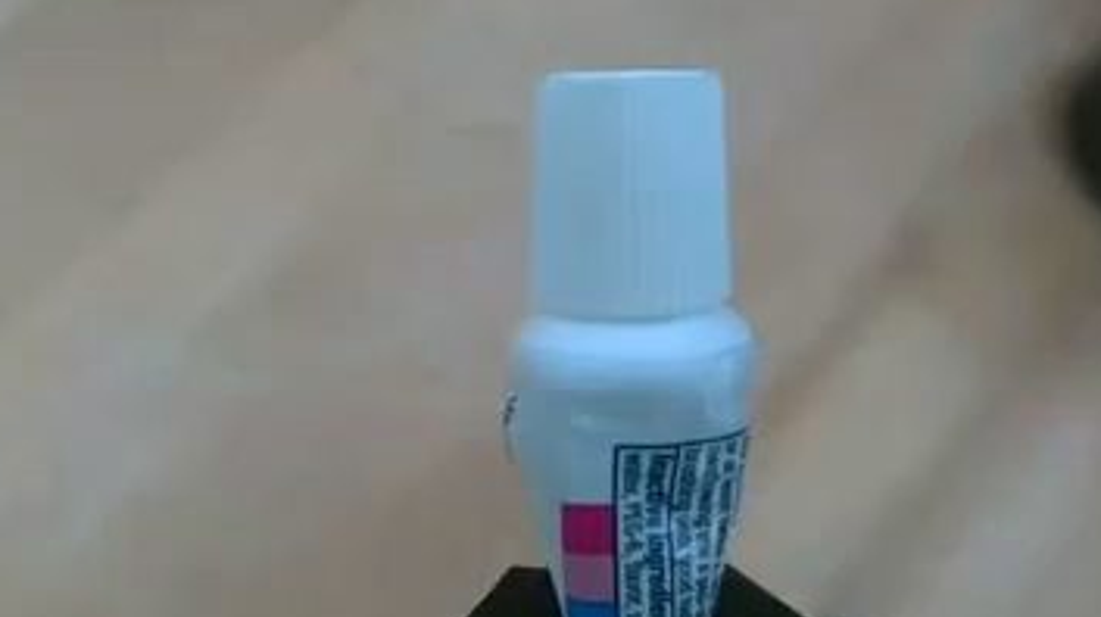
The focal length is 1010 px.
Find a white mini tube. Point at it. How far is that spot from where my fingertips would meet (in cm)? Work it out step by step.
Where the fingertips would meet: at (623, 589), depth: about 11.0 cm
White mini tube: at (634, 350), depth: about 7.9 cm
Ahead = object depth - fingertip depth = 7.9 - 11.0 = -3.1 cm
Right of the fingertips: about -0.2 cm
Down from the fingertips: about -2.4 cm
Distance = sqrt(ahead^2 + right^2 + down^2) = sqrt((-3.1)^2 + (-0.2)^2 + (-2.4)^2) = 3.9 cm
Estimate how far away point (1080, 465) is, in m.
0.296
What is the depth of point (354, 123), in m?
0.246
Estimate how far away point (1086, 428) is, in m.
0.297
